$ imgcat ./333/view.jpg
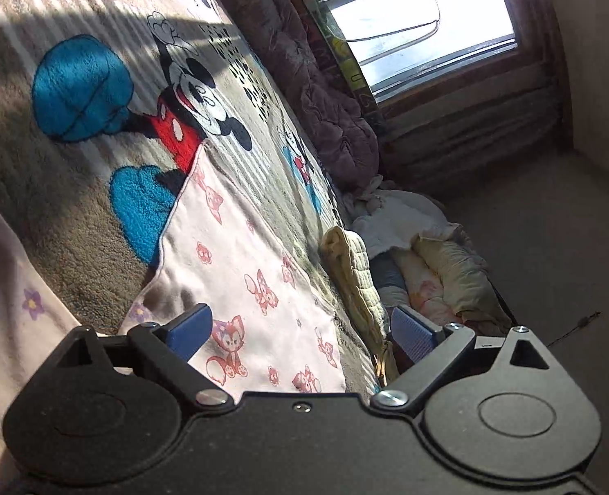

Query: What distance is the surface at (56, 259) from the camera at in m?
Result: 0.09 m
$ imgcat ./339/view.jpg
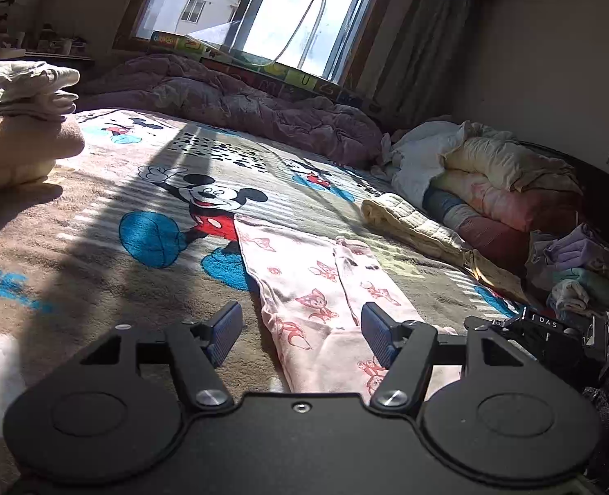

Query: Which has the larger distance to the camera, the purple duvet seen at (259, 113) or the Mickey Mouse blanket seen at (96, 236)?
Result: the purple duvet
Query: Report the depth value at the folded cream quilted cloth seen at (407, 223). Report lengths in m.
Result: 0.63 m
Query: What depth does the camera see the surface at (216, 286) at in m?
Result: 0.27 m
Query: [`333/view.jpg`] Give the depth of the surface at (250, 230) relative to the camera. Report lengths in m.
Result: 0.29 m
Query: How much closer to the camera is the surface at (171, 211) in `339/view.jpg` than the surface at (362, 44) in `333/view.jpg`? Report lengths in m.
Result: 0.97 m
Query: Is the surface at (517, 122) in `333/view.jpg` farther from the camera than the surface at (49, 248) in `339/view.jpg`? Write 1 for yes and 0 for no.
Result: 1
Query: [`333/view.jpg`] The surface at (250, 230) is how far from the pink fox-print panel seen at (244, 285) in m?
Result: 0.07 m
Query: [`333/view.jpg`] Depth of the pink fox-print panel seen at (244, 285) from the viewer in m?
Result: 0.23 m
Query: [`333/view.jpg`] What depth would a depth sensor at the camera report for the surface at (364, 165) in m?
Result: 1.46 m
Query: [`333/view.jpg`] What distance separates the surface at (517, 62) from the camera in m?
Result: 1.35 m
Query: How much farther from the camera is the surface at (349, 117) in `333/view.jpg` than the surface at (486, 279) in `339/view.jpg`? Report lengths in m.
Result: 0.86 m
